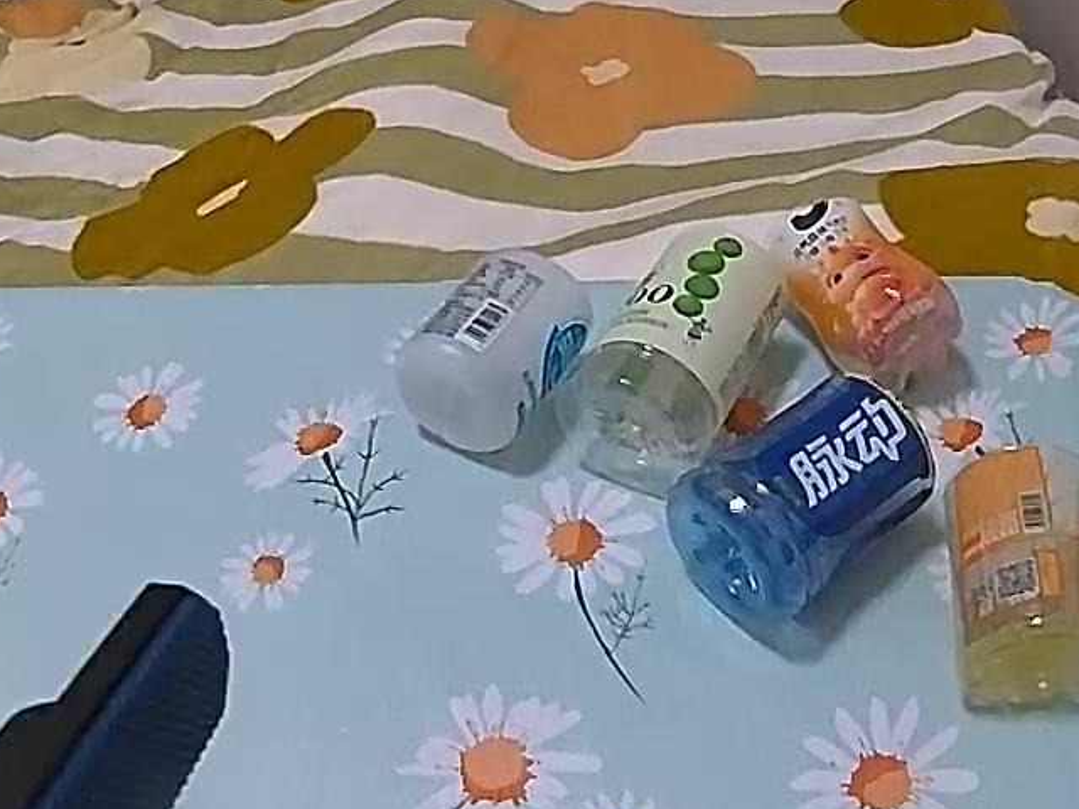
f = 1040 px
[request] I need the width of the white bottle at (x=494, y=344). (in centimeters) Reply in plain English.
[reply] From the image, the width of the white bottle at (x=494, y=344) is estimated at 5.8 centimeters.
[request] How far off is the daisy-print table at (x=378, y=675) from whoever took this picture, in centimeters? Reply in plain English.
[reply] The camera sees the daisy-print table at (x=378, y=675) at a depth of 36.4 centimeters.
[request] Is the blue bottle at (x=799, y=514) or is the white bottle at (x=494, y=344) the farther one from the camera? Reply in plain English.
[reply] For the blue bottle at (x=799, y=514) versus the white bottle at (x=494, y=344), the deeper object is the white bottle.
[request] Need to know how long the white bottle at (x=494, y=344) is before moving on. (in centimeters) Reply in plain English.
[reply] The length of the white bottle at (x=494, y=344) is about 9.2 centimeters.
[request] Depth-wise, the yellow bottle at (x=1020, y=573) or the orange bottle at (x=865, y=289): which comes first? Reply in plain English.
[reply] Comparing the yellow bottle at (x=1020, y=573) with the orange bottle at (x=865, y=289), the nearer to the camera is the yellow bottle.
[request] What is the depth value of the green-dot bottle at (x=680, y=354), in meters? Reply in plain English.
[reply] The green-dot bottle at (x=680, y=354) sits 0.405 meters from the camera.
